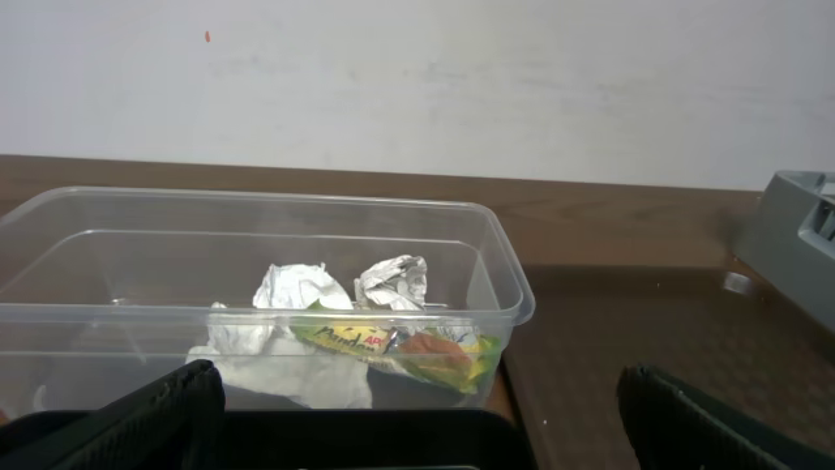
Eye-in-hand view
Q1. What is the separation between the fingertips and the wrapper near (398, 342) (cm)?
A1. 14.3cm

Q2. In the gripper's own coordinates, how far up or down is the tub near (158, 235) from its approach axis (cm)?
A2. down 6.7cm

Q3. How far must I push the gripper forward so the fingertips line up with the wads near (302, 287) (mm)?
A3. 193mm

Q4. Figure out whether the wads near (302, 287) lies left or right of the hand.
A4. left

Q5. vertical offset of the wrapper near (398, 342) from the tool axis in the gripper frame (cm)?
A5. down 8.4cm

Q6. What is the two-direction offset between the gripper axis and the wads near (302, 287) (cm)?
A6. left 8.7cm, down 10.0cm

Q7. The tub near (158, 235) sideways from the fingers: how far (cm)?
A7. left 19.7cm

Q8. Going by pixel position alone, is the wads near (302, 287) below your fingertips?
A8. no

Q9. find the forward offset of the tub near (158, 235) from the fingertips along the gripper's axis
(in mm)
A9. 214mm

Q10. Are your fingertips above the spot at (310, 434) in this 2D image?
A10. yes

